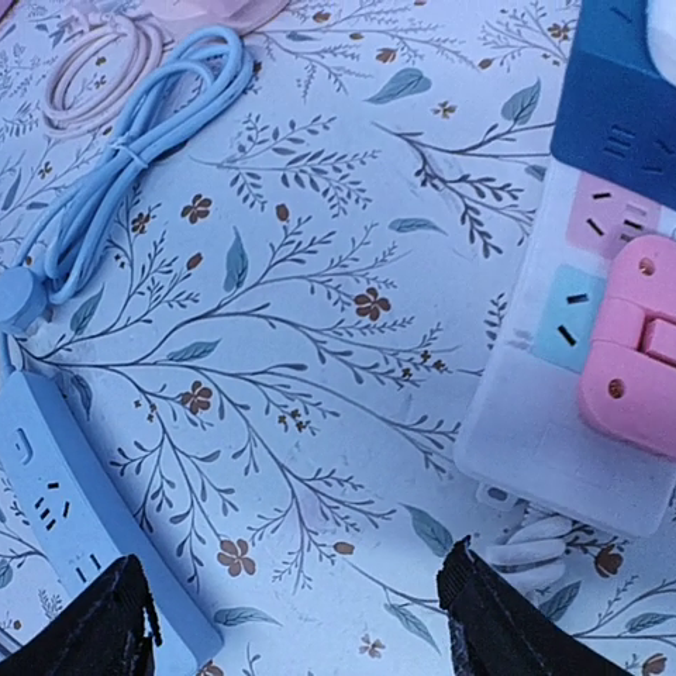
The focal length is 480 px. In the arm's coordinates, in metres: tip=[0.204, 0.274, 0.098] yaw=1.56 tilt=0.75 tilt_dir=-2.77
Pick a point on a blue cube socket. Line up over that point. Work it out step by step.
Blue cube socket: at (631, 130)
Going straight down, the gripper lands at: (372, 520)
Error right in the image ≈ 0.104 m
Error up in the image ≈ 0.113 m
Image right, in the arm's axes = (cos(yaw), sin(yaw)) = (cos(1.56), sin(1.56)) = (0.011, 1.000)
Image up, in the arm's axes = (-sin(yaw), cos(yaw)) = (-1.000, 0.011)
Move = error right × image right + error up × image up = 0.104 × (0.011, 1.000) + 0.113 × (-1.000, 0.011) = (-0.112, 0.105) m
Goal = tip + move = (0.204, 0.274) + (-0.112, 0.105) = (0.092, 0.379) m
Distance to move = √((-0.112)² + 0.105²) = 0.154 m
Lined up before the move (within 0.02 m)? 0.154 ≥ 0.02, so no
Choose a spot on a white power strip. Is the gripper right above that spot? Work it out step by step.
White power strip: at (526, 444)
Going straight down, the gripper lands at: (372, 520)
Error right in the image ≈ 0.057 m
Error up in the image ≈ 0.026 m
Image right, in the arm's axes = (cos(yaw), sin(yaw)) = (cos(1.56), sin(1.56)) = (0.011, 1.000)
Image up, in the arm's axes = (-sin(yaw), cos(yaw)) = (-1.000, 0.011)
Move = error right × image right + error up × image up = 0.057 × (0.011, 1.000) + 0.026 × (-1.000, 0.011) = (-0.025, 0.057) m
Goal = tip + move = (0.204, 0.274) + (-0.025, 0.057) = (0.179, 0.331) m
Distance to move = √((-0.025)² + 0.057²) = 0.062 m
Lined up (within 0.02 m)? 0.062 ≥ 0.02, so no
